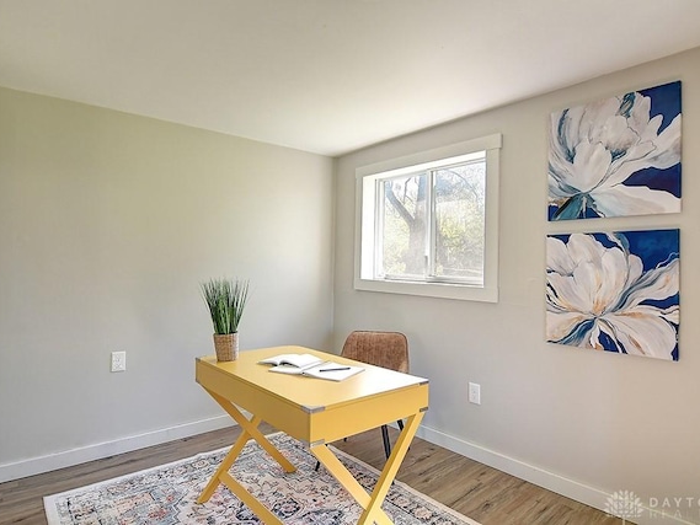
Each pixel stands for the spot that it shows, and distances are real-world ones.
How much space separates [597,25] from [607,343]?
1423 millimetres

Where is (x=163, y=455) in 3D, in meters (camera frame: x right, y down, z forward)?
(-1.18, 1.22, 2.71)

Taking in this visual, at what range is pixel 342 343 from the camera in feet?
12.2

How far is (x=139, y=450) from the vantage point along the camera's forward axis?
2782 millimetres

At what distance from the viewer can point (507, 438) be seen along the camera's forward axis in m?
2.51

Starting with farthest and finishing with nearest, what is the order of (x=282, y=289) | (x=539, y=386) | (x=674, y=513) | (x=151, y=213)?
(x=282, y=289), (x=151, y=213), (x=539, y=386), (x=674, y=513)

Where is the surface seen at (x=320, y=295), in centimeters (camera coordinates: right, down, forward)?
(-26, 29, 376)

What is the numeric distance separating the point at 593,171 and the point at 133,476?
296 centimetres

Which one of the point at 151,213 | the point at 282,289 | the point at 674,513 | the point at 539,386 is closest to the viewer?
the point at 674,513

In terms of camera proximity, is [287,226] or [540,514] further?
[287,226]

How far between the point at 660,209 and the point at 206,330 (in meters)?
2.81

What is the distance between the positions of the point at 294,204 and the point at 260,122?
2.71 feet

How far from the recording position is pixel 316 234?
12.2 ft

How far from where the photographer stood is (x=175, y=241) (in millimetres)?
2969

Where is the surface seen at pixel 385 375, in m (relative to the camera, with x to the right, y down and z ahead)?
(0.15, 0.48, 1.82)

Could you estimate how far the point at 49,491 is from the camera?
2.28 meters

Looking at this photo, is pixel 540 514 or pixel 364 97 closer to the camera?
pixel 540 514

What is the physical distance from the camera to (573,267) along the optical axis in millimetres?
2202

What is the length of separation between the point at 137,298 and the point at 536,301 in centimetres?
249

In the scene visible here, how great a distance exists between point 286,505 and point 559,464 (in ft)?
4.76

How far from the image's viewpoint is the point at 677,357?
6.13 feet

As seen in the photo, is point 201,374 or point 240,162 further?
point 240,162

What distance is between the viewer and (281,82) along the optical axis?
227 cm
